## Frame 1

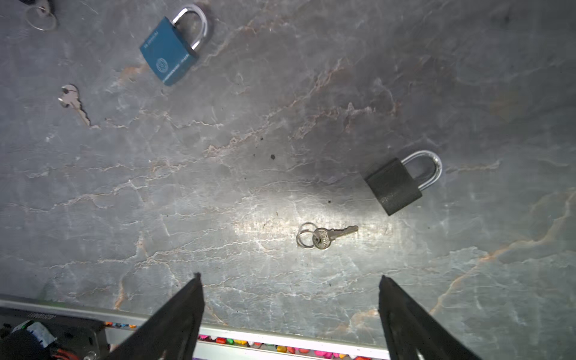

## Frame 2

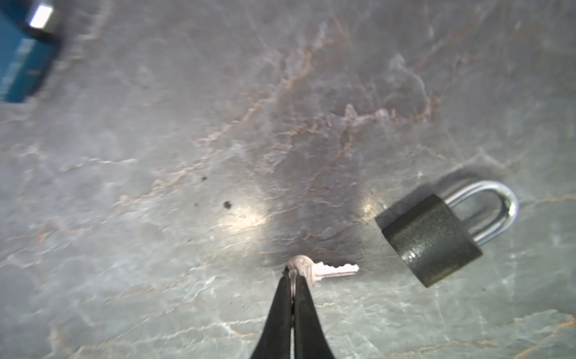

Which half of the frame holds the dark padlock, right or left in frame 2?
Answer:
right
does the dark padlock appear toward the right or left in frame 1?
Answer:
right
